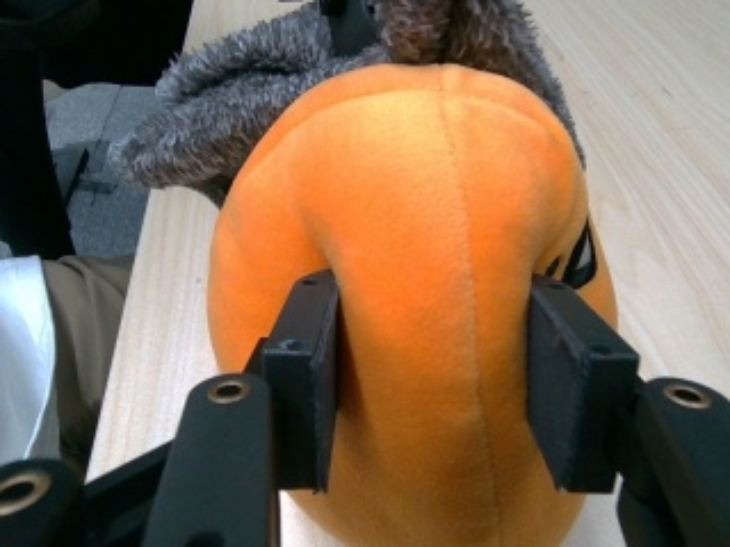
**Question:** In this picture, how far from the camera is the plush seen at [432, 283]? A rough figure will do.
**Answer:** 81 mm

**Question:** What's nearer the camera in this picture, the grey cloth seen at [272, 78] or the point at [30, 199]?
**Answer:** the grey cloth seen at [272, 78]

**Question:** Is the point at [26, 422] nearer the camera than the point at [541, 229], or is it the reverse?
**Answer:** the point at [541, 229]

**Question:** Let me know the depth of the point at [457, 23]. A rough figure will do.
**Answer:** 126 mm

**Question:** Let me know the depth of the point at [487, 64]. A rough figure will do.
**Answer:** 133 mm

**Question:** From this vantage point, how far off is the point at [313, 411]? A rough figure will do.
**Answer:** 71 mm

